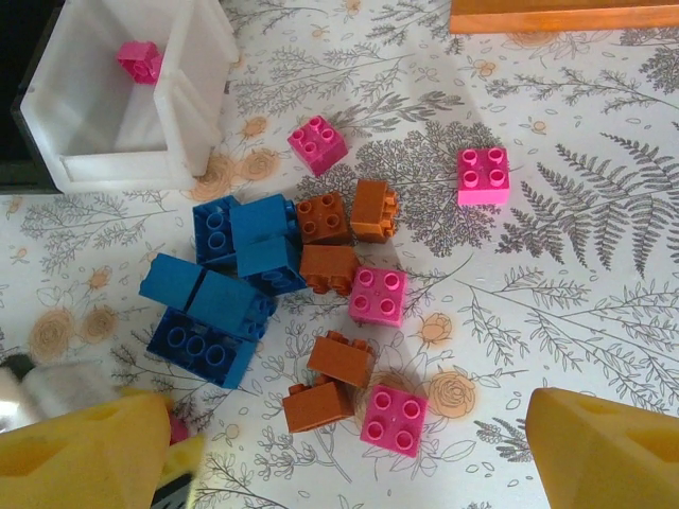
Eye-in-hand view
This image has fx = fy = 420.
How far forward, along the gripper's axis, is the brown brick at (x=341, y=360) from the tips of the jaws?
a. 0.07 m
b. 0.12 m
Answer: b. 0.12 m
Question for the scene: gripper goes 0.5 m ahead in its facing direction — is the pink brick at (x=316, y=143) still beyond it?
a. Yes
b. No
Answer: b. No
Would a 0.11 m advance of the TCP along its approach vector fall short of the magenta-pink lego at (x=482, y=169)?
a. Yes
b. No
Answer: a. Yes
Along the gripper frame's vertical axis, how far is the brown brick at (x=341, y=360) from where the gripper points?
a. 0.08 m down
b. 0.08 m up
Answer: a. 0.08 m down
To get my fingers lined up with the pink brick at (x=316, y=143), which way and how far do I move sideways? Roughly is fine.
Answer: 0.02 m left
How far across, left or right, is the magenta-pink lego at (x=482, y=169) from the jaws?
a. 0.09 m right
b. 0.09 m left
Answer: a. 0.09 m right
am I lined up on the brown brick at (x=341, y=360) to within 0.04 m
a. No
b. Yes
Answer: a. No
